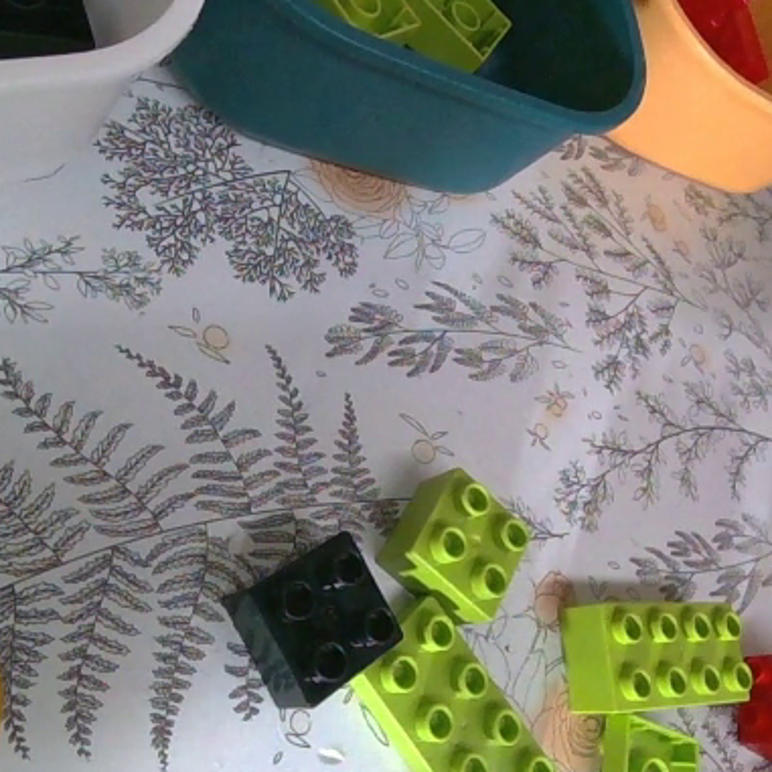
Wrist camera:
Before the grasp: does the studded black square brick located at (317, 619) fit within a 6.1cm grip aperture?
yes
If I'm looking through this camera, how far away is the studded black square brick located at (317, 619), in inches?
It's roughly 7.5in from the lens.
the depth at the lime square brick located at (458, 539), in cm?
It's 21.6cm away.
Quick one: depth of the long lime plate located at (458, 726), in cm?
Estimated at 21.0cm.
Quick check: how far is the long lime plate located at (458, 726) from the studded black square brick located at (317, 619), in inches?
It comes to 2.1in.
